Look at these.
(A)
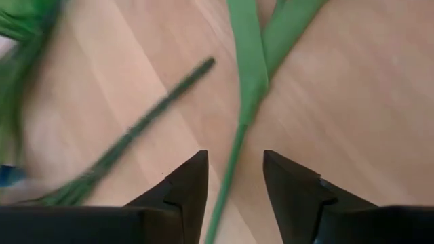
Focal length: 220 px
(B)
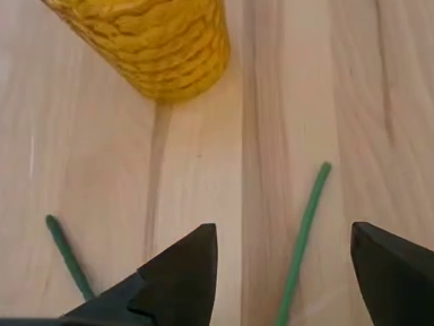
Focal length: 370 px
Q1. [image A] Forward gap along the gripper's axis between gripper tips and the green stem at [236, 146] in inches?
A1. 0.7

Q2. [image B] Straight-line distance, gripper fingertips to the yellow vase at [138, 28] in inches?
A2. 3.7

